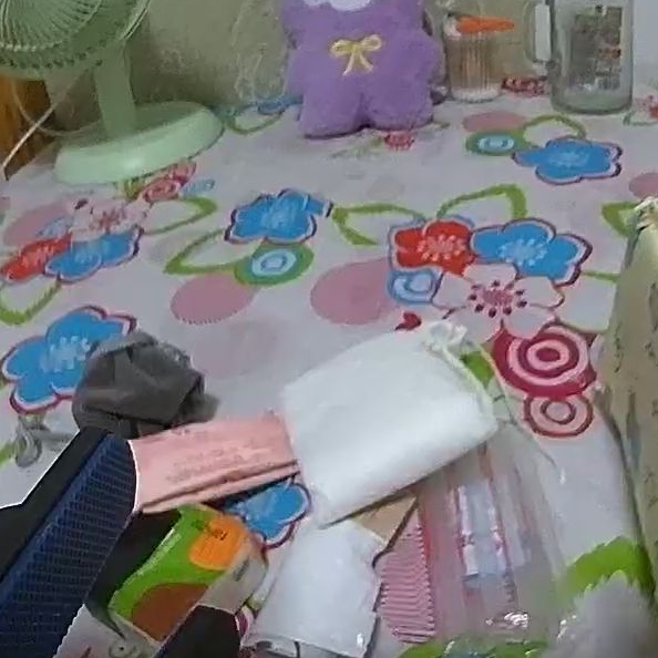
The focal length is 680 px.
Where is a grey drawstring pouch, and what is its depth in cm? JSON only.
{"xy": [137, 383], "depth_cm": 27.0}
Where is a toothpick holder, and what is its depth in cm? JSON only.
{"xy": [479, 60], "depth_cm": 63.2}
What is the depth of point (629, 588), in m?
0.200
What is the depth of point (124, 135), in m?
0.608
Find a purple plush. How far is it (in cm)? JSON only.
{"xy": [357, 27], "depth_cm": 57.4}
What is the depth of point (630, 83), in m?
0.577
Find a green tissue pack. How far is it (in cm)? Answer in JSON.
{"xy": [185, 569], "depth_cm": 19.9}
